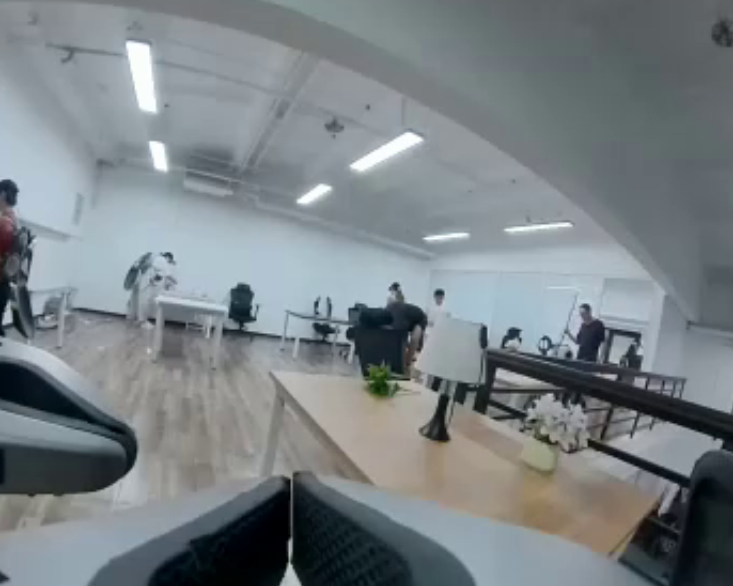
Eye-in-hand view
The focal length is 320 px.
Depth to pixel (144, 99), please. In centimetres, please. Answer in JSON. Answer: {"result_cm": 266.6}
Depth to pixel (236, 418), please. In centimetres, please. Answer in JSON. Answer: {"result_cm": 256.4}
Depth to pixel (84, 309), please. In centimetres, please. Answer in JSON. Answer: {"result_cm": 513.7}
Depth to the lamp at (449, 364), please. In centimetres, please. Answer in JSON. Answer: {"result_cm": 93.5}
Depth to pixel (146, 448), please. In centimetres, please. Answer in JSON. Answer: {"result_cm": 167.1}
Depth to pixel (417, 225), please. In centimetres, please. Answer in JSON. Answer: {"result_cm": 780.3}
